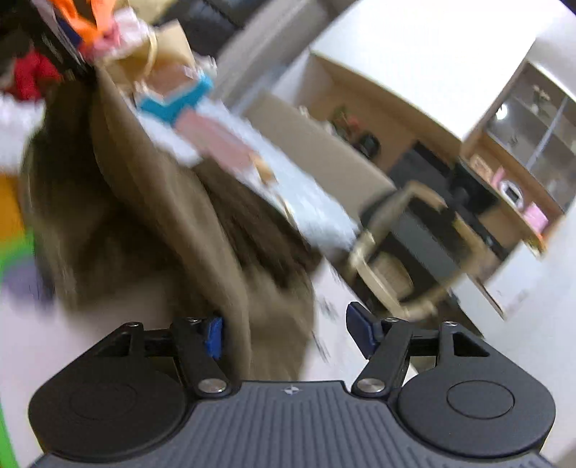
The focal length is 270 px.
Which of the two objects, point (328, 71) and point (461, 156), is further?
point (328, 71)

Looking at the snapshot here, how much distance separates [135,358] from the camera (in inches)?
2.40

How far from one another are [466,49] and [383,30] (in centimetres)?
66.7

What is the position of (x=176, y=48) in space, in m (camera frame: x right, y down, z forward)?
(-0.329, -0.560, 0.559)

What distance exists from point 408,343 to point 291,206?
2.335ft

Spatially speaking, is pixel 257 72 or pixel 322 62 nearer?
pixel 322 62

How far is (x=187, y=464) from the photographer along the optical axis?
32 mm

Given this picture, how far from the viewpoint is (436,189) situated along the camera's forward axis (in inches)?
65.68

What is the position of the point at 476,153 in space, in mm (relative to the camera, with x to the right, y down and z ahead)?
(1372, -682, 1576)

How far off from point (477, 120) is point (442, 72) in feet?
1.361

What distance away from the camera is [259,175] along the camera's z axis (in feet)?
2.317

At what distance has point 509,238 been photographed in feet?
4.874

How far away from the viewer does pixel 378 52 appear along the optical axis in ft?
5.075

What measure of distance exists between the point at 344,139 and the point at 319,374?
1.861 m

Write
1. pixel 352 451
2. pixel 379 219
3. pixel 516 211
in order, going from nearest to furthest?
pixel 352 451 → pixel 379 219 → pixel 516 211

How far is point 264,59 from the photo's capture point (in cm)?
237.0

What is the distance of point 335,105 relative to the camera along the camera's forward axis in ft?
7.131

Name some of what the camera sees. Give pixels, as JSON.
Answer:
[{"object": "brown garment", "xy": [151, 216]}]
